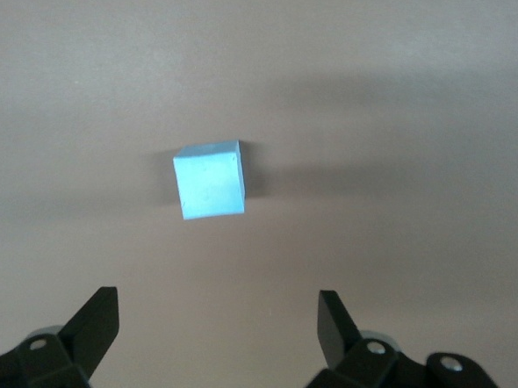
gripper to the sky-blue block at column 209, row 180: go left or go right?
I'd say left.

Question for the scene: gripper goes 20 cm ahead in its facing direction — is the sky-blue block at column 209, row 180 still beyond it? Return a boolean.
False

